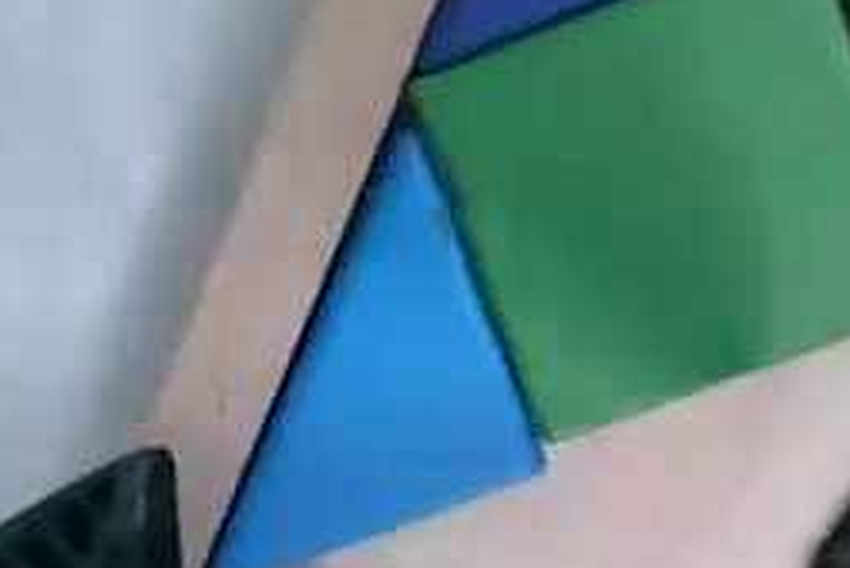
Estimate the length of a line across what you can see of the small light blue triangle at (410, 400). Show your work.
Actual size ~ 2.7 cm
Opposite edges: (299, 353), (543, 456)
Apparent size = sqrt((543 - 299)**2 + (456 - 353)**2) = 265 px
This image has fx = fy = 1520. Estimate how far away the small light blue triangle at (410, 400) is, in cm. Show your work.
Depth = focal length * actual size / apparent size = 1520 * 2.7 / 265 = 15.5 cm
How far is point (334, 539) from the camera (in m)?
0.160
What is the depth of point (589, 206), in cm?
14.8
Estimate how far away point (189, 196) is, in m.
0.162
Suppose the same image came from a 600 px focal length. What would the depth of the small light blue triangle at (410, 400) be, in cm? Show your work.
Depth = focal length * actual size / apparent size = 600 * 2.7 / 265 = 6.1 cm
